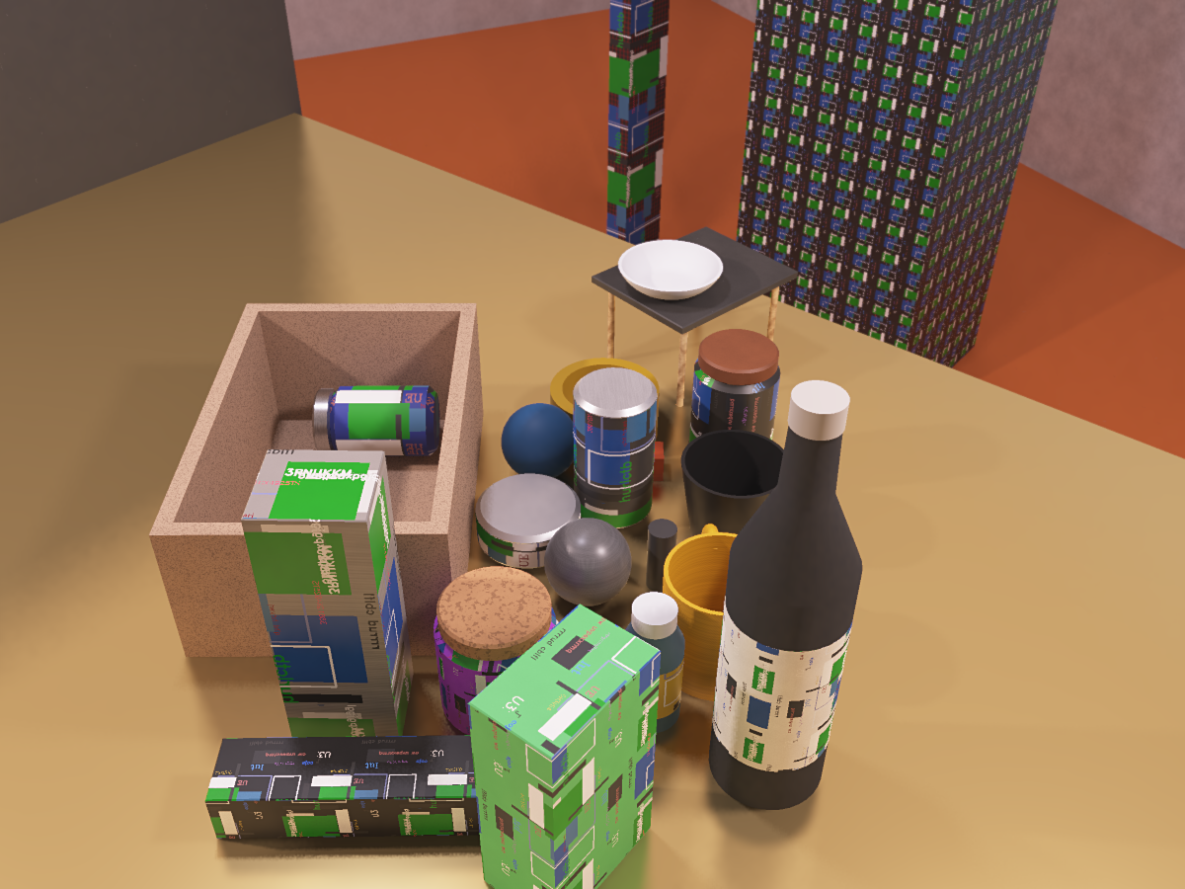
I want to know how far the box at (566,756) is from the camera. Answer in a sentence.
The z-distance from the camera to the box at (566,756) is 0.605m.
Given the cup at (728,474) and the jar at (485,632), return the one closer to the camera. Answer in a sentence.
The cup at (728,474) and the jar at (485,632) differ in depth, and the closer of them is the jar.
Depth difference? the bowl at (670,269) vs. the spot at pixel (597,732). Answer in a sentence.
The difference in camera distance, the bowl at (670,269) minus the spot at pixel (597,732), is 0.491m.
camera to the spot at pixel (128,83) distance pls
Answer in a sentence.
The distance from the camera to the spot at pixel (128,83) is 1.459m.
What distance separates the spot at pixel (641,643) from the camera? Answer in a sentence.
The depth of the spot at pixel (641,643) is 0.654m.
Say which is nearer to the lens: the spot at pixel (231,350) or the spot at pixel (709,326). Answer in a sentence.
In the comparison between the spot at pixel (231,350) and the spot at pixel (709,326), the closer to the camera is the spot at pixel (231,350).
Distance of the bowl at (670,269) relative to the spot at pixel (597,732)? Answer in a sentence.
A string stretched from the spot at pixel (597,732) to the bowl at (670,269) would measure 0.590m.
